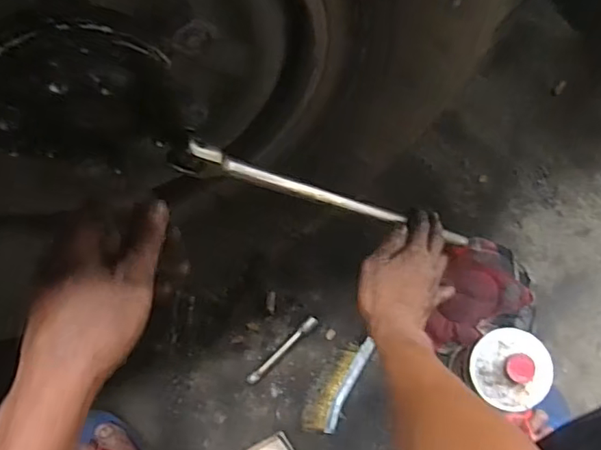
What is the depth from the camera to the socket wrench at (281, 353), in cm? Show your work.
Opposite edges: (248, 384), (316, 318)
True size parallel to the image plane ~ 13.2 cm
Size in pixels = sqrt((316 - 248)**2 + (384 - 318)**2) = 95 px
Focal length ~ 540 px
Depth = focal length * true size / size in pixels = 540 * 13.2 / 95 = 75.0 cm
